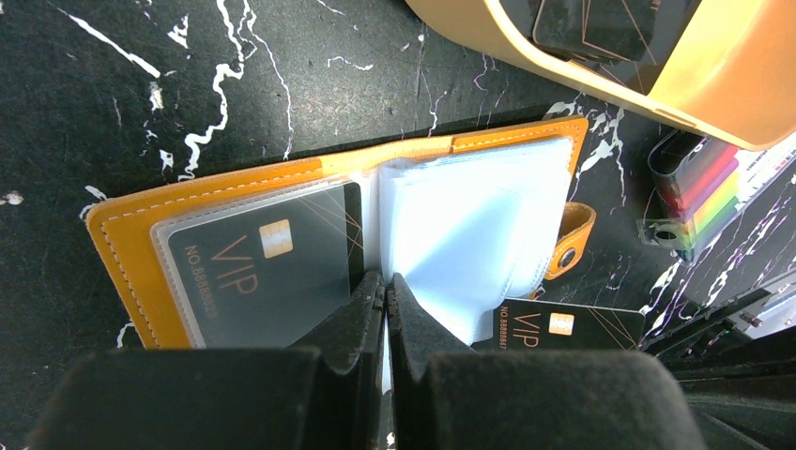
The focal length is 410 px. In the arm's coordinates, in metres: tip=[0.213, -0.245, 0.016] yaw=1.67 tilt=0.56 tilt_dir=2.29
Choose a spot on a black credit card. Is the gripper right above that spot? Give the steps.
Black credit card: at (534, 323)
Spot straight below the gripper: (380, 272)
Offset right in the image ≈ 0.054 m
Offset up in the image ≈ -0.024 m
Image right, in the arm's axes = (cos(yaw), sin(yaw)) = (cos(1.67), sin(1.67)) = (-0.099, 0.995)
Image up, in the arm's axes = (-sin(yaw), cos(yaw)) = (-0.995, -0.099)
Move = offset right × image right + offset up × image up = 0.054 × (-0.099, 0.995) + (-0.024) × (-0.995, -0.099) = (0.019, 0.056) m
New position = tip + move = (0.213, -0.245) + (0.019, 0.056) = (0.232, -0.189) m
Distance to move = √(0.019² + 0.056²) = 0.059 m
Lined up (within 0.02 m)? 0.059 ≥ 0.02, so no
